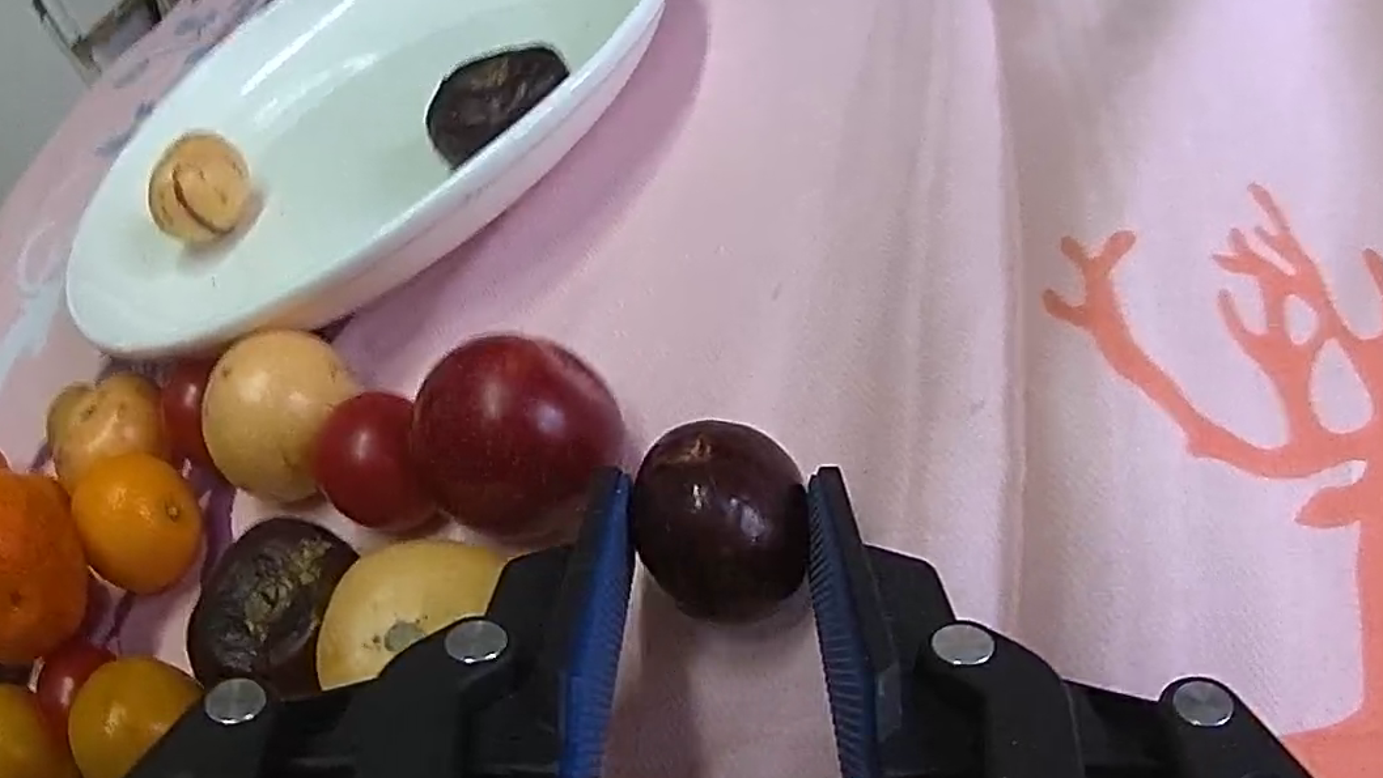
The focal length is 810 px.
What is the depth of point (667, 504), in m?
0.114
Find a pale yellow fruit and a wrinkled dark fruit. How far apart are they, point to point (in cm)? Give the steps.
Pale yellow fruit: pixel (407, 591), depth ≈ 11.3 cm
Wrinkled dark fruit: pixel (488, 94), depth ≈ 20.8 cm
Offset in the image plane ≈ 10.1 cm
Depth offset = 20.8 - 11.3 = 9.5 cm
Distance = √(offset in the image plane² + depth offset²) = √(10.1² + 9.5²) = 13.9 cm
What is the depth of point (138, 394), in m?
0.184
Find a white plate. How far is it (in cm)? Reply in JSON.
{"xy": [321, 89], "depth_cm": 31.0}
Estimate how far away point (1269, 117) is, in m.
0.156
